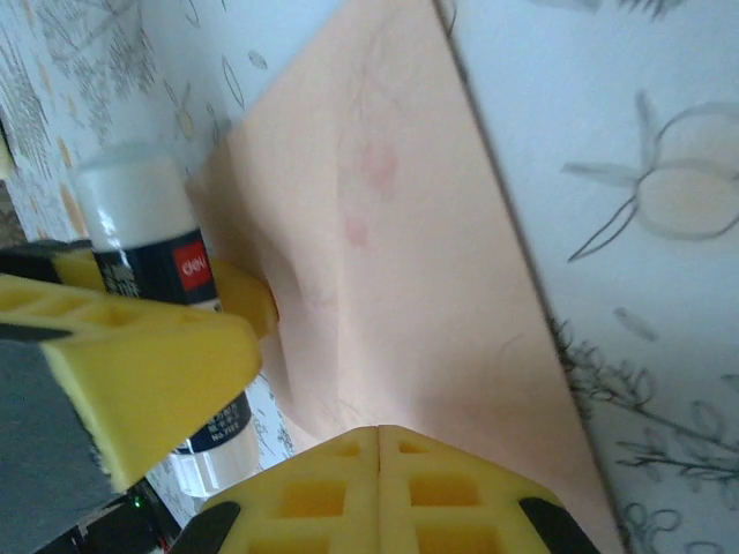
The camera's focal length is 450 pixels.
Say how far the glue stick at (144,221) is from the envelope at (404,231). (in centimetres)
Around 6.0 centimetres.
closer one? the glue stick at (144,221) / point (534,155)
Point (534,155).
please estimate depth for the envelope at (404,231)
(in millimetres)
Around 84 millimetres.
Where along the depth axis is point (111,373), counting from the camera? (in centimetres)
Around 8.7 centimetres.
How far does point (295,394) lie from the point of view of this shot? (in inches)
Around 5.6 inches.
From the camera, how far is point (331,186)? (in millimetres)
Around 95 millimetres.
